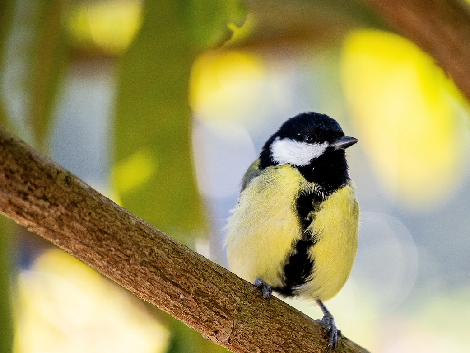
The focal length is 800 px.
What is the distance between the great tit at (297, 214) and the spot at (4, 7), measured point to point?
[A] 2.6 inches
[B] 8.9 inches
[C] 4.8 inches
C

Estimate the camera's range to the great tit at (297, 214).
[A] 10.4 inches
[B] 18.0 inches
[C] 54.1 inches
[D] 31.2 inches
A

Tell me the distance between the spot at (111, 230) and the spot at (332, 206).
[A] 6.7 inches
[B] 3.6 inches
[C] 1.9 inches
B

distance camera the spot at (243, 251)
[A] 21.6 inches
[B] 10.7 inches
B

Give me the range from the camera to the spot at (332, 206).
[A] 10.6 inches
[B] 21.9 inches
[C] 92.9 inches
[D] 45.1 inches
A

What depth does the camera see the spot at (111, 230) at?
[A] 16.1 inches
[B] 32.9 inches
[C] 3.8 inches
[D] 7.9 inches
D

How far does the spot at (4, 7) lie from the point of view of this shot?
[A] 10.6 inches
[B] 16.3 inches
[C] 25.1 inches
A

